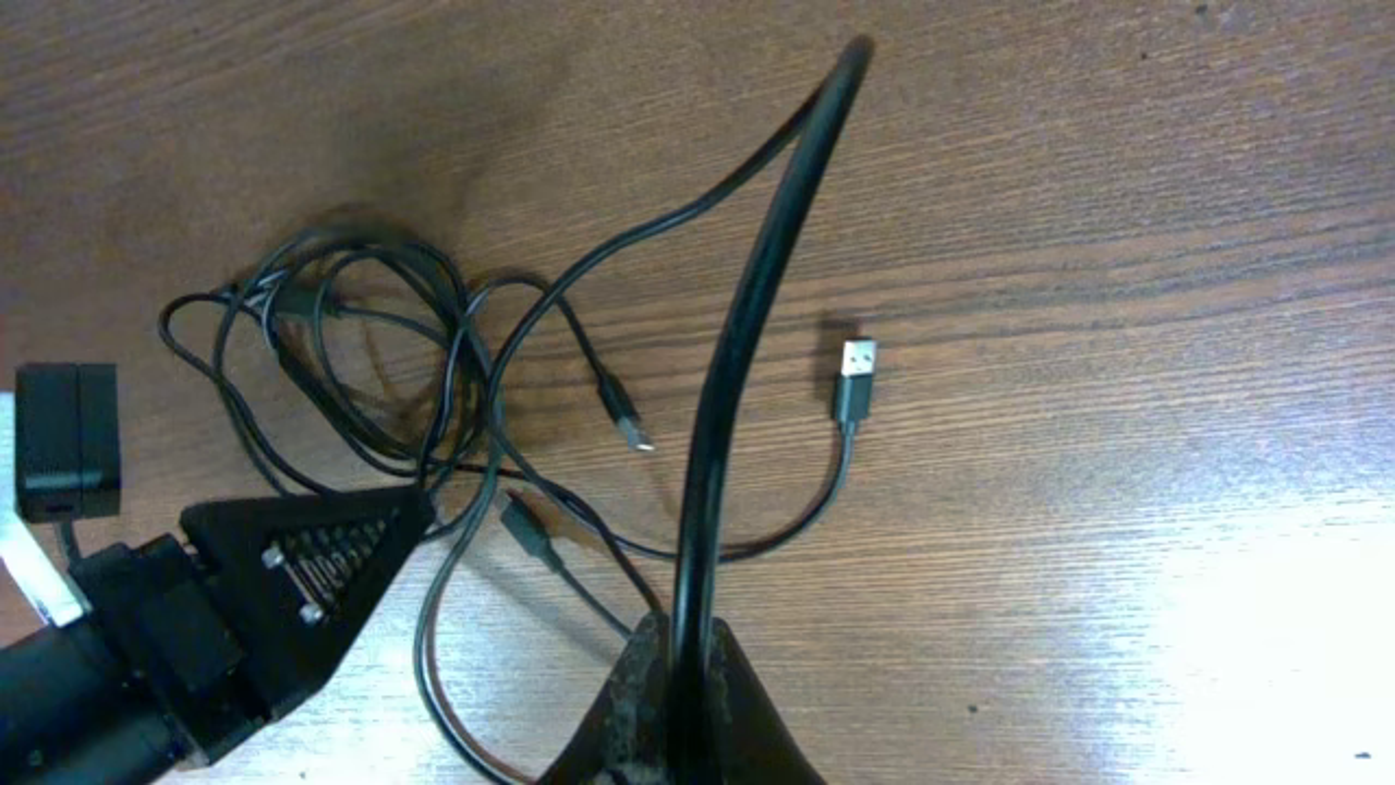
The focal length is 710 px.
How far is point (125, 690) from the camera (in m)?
0.19
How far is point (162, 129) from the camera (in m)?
0.32
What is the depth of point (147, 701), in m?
0.19
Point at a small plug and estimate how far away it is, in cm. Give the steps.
Location: (617, 402)
Endpoints: (602, 372), (641, 450)
Size in pixels = sqrt((641 - 602)**2 + (450 - 372)**2) = 87 px
Real size ~ 3.5 cm
Depth = focal length * real size / size in pixels = 710 * 3.5 / 87 = 28.6 cm
